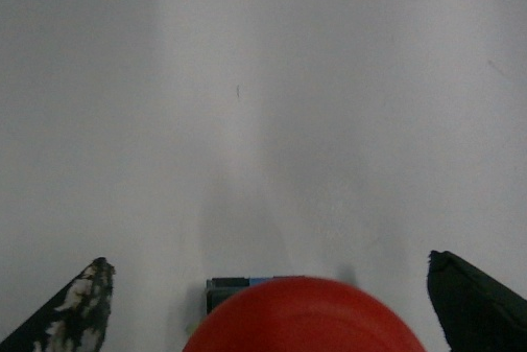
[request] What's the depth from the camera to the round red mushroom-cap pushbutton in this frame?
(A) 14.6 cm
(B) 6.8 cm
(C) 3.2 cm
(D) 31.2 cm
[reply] B
